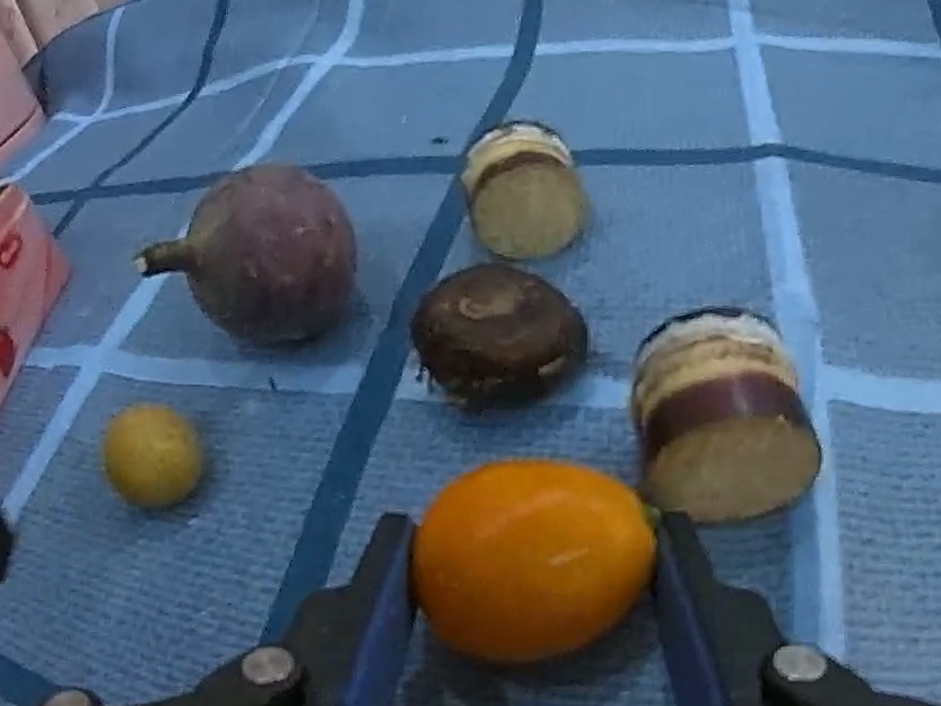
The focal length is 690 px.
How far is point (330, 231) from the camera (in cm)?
16.9
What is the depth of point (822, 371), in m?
0.152
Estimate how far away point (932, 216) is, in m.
0.189
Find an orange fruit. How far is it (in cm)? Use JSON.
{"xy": [533, 557], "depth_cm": 10.2}
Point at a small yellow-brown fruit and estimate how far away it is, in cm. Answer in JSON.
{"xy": [150, 445], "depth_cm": 14.4}
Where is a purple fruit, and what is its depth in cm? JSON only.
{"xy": [263, 256], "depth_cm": 15.9}
